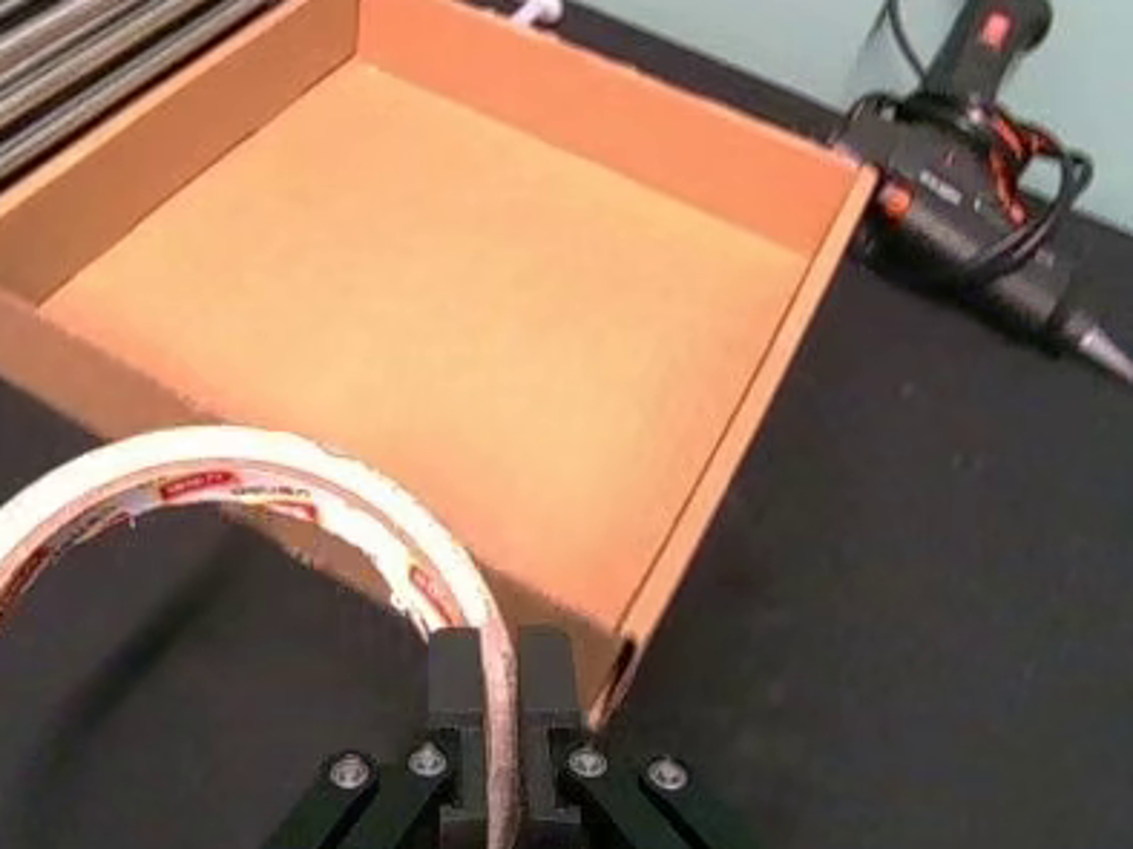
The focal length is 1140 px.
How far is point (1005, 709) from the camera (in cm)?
27.1
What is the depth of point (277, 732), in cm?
24.7
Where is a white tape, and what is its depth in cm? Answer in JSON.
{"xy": [283, 473], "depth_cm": 19.6}
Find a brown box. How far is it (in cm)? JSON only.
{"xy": [409, 234], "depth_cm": 36.6}
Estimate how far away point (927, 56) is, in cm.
43.1
